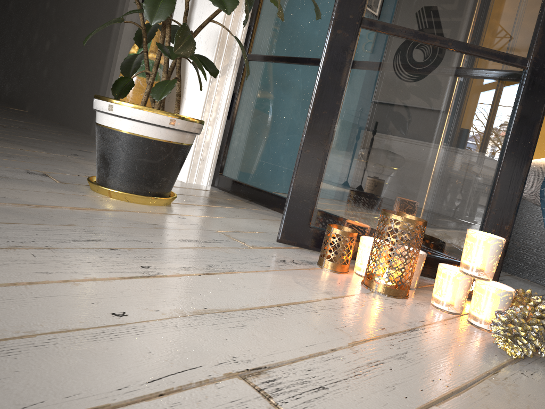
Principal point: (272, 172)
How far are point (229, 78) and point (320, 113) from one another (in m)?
1.01

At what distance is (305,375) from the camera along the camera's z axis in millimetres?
621

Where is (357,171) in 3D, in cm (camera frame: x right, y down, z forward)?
(24, 0, 132)

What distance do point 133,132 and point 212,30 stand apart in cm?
96

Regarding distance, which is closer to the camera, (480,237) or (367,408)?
(367,408)

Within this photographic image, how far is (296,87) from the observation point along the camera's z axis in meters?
1.98

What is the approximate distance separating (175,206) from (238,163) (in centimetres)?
65

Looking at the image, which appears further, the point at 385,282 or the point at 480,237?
the point at 385,282

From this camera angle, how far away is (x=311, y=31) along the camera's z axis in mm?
1959

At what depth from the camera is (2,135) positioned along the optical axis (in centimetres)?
229

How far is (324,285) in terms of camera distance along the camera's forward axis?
1.06 m

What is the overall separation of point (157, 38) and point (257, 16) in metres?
0.47

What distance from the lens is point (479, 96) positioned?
1314mm

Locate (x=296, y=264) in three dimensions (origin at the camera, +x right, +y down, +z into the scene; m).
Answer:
(0.06, 0.23, 1.18)

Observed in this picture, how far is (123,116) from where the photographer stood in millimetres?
1381

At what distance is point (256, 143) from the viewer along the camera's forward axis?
6.91 ft

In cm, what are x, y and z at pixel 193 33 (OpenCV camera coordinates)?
(-26, -46, 155)

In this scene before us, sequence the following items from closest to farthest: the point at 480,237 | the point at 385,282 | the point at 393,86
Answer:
1. the point at 480,237
2. the point at 385,282
3. the point at 393,86

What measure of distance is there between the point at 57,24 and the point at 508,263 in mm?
4042

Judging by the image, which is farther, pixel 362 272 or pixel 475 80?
pixel 475 80

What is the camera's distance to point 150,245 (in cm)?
104

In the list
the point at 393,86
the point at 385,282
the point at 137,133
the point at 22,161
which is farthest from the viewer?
the point at 22,161

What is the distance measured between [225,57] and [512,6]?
49.2 inches
